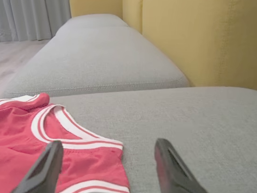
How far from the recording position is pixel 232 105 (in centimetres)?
40.5

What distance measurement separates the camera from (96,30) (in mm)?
1385

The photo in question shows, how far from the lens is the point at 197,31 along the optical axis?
0.709m

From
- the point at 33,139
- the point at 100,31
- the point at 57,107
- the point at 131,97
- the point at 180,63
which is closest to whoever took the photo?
the point at 33,139

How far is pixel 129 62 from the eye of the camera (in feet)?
2.429

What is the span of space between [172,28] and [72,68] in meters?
0.441

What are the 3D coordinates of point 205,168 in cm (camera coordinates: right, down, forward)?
(8.4, 7.8, 25.3)

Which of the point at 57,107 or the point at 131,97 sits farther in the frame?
the point at 131,97

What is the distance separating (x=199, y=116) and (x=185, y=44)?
0.468m

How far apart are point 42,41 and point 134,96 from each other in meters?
3.355

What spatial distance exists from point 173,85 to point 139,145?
16.19 inches

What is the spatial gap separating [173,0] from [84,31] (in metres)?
0.653

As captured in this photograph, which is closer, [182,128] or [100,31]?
[182,128]

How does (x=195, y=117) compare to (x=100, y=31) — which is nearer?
(x=195, y=117)

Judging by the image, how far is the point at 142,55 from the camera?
814mm

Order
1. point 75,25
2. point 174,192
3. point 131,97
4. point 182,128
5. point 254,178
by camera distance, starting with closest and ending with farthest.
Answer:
point 174,192, point 254,178, point 182,128, point 131,97, point 75,25

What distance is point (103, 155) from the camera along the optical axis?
0.813ft

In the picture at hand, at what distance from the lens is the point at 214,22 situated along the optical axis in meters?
0.619

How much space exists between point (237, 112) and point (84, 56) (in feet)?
1.807

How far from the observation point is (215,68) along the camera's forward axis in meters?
0.637

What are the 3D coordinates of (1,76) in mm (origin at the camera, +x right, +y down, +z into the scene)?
(-1071, -169, 1888)

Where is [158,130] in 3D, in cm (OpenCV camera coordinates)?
(4.1, 4.7, 31.7)

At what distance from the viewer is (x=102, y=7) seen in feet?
8.920
